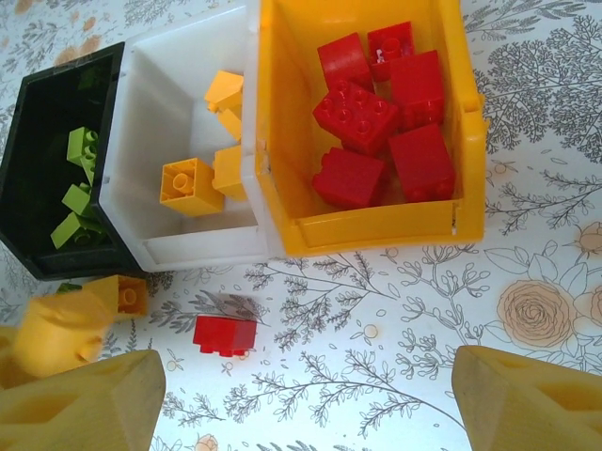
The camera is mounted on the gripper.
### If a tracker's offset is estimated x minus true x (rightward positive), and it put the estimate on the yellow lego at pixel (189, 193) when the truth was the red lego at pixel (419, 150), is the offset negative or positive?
negative

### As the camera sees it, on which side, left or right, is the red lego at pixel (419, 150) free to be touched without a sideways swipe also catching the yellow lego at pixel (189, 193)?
right

